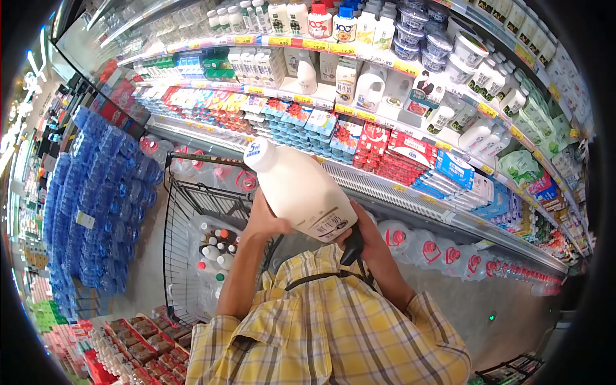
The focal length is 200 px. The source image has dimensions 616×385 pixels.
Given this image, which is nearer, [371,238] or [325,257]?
[371,238]

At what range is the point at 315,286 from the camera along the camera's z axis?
386mm

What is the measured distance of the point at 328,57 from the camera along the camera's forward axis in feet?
2.287

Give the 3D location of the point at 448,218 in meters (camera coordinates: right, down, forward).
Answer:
(0.996, 0.215, 1.056)

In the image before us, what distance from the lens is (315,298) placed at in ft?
1.111

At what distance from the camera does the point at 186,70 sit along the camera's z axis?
2.855 ft

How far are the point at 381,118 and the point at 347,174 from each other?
450mm

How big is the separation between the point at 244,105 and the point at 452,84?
955 millimetres

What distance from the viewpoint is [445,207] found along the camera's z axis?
1.022 m

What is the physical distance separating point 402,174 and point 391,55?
25.23 inches

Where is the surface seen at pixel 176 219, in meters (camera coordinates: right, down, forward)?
(-0.586, 0.154, 0.780)

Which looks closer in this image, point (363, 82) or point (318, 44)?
point (318, 44)

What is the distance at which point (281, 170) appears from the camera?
25.9 cm

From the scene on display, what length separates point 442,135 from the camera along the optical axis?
71.8cm

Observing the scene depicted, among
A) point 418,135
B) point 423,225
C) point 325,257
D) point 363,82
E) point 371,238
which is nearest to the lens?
point 371,238

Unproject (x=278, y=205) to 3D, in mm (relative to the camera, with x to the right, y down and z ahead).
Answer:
(-32, 25, 269)

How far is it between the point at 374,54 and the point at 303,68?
12.14 inches

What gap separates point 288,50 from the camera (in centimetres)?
72.7

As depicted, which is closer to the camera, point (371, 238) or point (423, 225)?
point (371, 238)

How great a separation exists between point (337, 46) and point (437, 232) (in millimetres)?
1231

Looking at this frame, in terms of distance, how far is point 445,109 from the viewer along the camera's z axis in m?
0.569

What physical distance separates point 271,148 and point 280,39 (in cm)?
57.3

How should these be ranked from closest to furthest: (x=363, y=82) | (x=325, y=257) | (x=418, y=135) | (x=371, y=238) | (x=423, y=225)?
1. (x=371, y=238)
2. (x=325, y=257)
3. (x=363, y=82)
4. (x=418, y=135)
5. (x=423, y=225)
